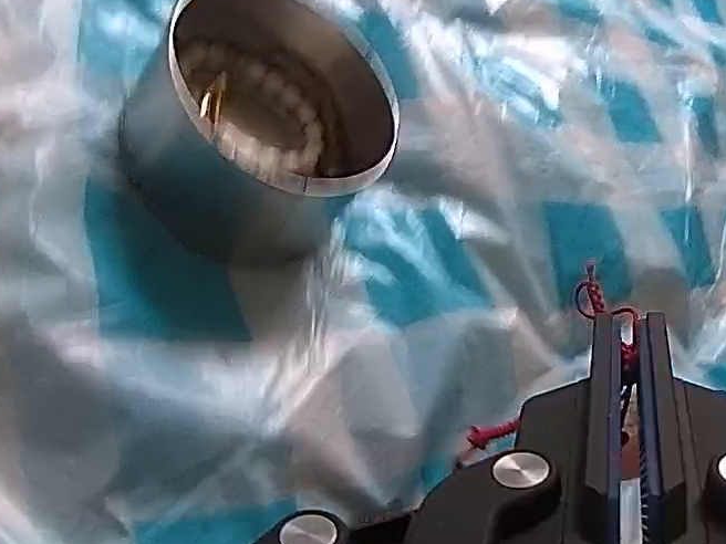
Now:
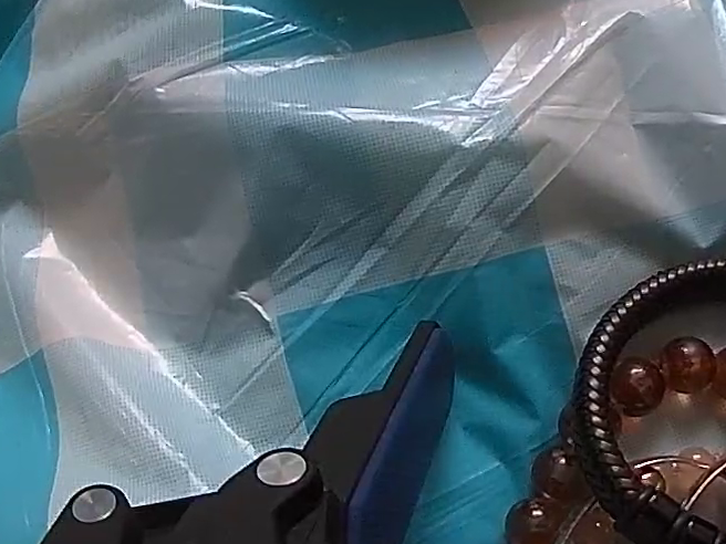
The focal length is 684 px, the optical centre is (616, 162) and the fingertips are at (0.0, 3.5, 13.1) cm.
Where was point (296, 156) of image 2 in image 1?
[152, 420]
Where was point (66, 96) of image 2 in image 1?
out of view
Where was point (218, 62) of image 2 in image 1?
[93, 330]
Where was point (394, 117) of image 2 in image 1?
[211, 404]
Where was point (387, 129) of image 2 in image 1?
[209, 413]
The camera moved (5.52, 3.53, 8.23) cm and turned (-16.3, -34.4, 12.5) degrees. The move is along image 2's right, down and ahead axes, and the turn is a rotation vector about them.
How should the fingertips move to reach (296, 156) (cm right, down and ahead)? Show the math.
In image 1: (152, 420)
Lens distortion: too large to triangulate
Depth by eye ≈ 12.1 cm
Right of the camera ≈ -6.1 cm
Down from the camera ≈ -0.1 cm
From the fingertips = (right, down, depth) - fingertips = (-6.1, -0.1, 12.1) - (0.0, 3.5, 13.1) = (-6.1, -3.6, -1.0) cm
Would closing now pinch that exact spot? no
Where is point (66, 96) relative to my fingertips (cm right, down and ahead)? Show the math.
In image 1: out of view, so can't triangulate
Depth by eye ≈ 11.4 cm
Right of the camera ≈ -12.1 cm
Down from the camera ≈ -1.5 cm
From the fingertips = (right, down, depth) - fingertips = (-12.1, -1.5, 11.4) - (0.0, 3.5, 13.1) = (-12.1, -5.0, -1.7) cm
Would closing now pinch that exact spot? no
